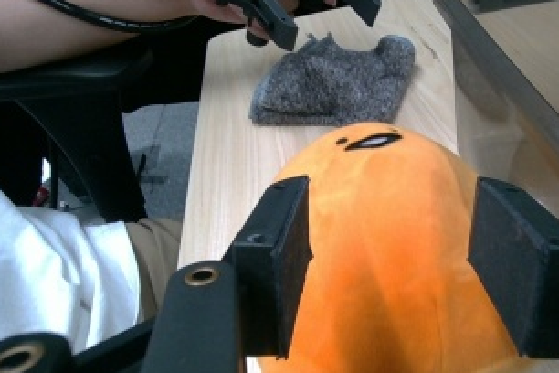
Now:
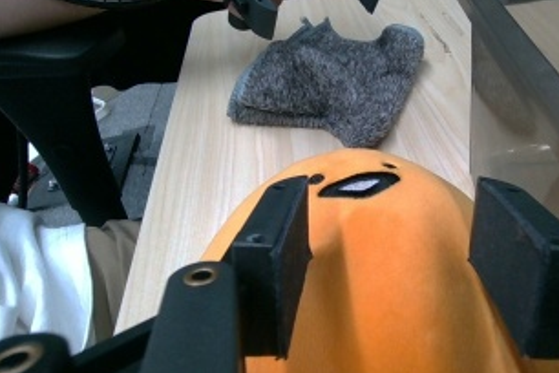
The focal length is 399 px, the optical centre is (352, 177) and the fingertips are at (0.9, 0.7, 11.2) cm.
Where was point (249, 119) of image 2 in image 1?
[268, 120]
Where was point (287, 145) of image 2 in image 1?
[303, 140]
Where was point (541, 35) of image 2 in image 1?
[505, 38]
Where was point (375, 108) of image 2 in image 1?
[377, 104]
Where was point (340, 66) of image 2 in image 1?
[345, 71]
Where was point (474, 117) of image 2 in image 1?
[458, 109]
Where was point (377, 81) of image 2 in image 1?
[376, 83]
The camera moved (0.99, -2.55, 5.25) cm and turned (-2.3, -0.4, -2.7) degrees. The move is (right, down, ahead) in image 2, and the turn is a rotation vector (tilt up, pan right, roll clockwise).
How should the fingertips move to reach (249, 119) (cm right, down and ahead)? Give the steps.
Same point in image 1: (268, 120)
Lens distortion: small
With the camera's turn undone = (268, 120) rotated by (2.3, 0.4, 2.7) degrees = (274, 100)
Shift in x = 274 − 249 = 25 px
Pixels from centre = 274 − 352 = -78 px
Depth = (focal length × move right − pixels from centre × move ahead) ÷ shift = (399 × 0.99 − (-78) × 5.25) ÷ 25 = (395.01 − (-409.5)) ÷ 25 = 804.51 ÷ 25 = 32.2 cm
Right of the camera = (x − centre x) × depth ÷ focal length = (249 − 352) × 32.2 ÷ 399 = -8.3 cm
Down from the camera = (y − centre y) × depth ÷ focal length = (119 − 177) × 32.2 ÷ 399 = -4.7 cm
Offset = (right, down, depth) − fingertips = (-8.3, -4.7, 32.2) − (0.9, 0.7, 11.2) = (-9.2, -5.4, 21.0) cm
Between the fingers? no
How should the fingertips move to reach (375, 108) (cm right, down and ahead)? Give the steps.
Same point in image 1: (377, 104)
Lens distortion: small
With the camera's turn undone = (377, 104) rotated by (2.3, 0.4, 2.7) degrees = (384, 89)
Shift in y = 89 − 108 = -19 px
Pixels from centre = 89 − 177 = -88 px
Depth = (focal length × move down − pixels from centre × move ahead) ÷ shift = (399 × (-2.55) − (-88) × 5.25) ÷ (-19) = (-1017.45 − (-462)) ÷ (-19) = -555.45 ÷ (-19) = 29.2 cm
Right of the camera = (x − centre x) × depth ÷ focal length = (375 − 352) × 29.2 ÷ 399 = 1.7 cm
Down from the camera = (y − centre y) × depth ÷ focal length = (108 − 177) × 29.2 ÷ 399 = -5.0 cm
Offset = (right, down, depth) − fingertips = (1.7, -5.0, 29.2) − (0.9, 0.7, 11.2) = (0.8, -5.7, 18.0) cm
Between the fingers? no
